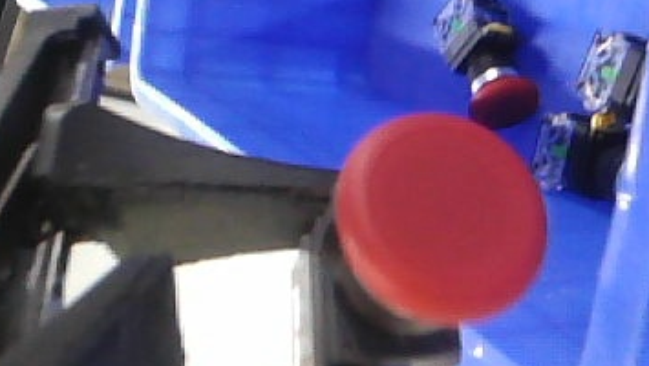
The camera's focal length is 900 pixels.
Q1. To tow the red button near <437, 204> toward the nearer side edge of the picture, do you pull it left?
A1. no

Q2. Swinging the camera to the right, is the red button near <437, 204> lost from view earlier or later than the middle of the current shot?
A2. later

